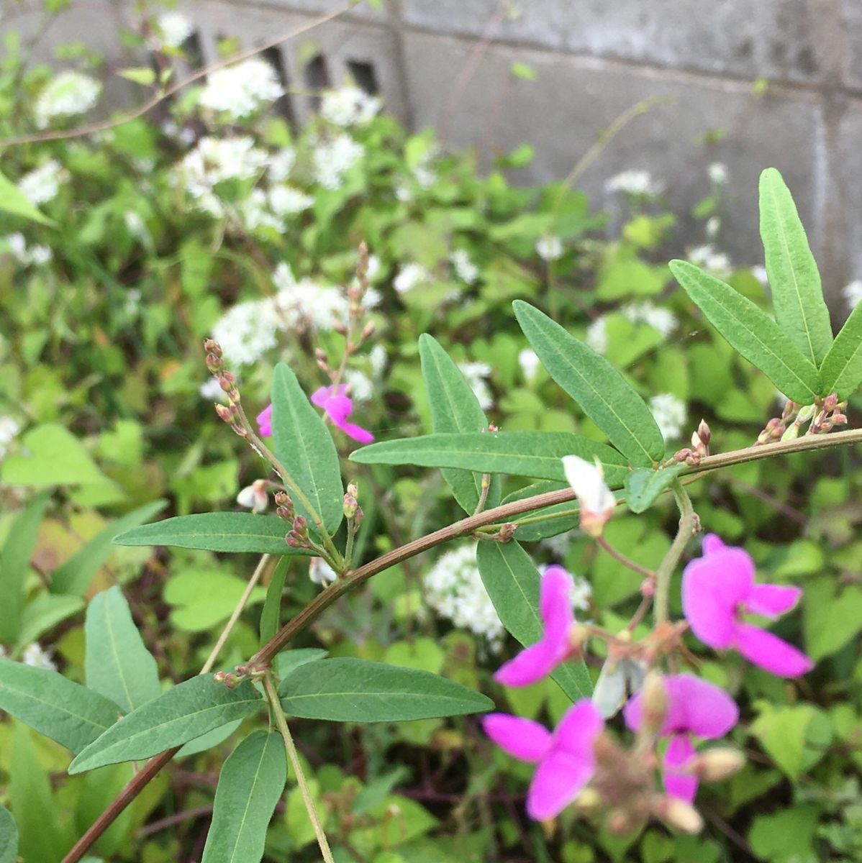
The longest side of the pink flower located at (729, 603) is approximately 1.8 centimeters.
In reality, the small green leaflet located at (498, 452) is 0.6 centimeters wide.
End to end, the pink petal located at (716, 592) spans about 1.1 centimeters.
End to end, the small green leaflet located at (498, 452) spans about 3.7 centimeters.
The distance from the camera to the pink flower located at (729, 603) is 14.2 centimeters.
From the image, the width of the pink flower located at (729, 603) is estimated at 1.1 centimeters.
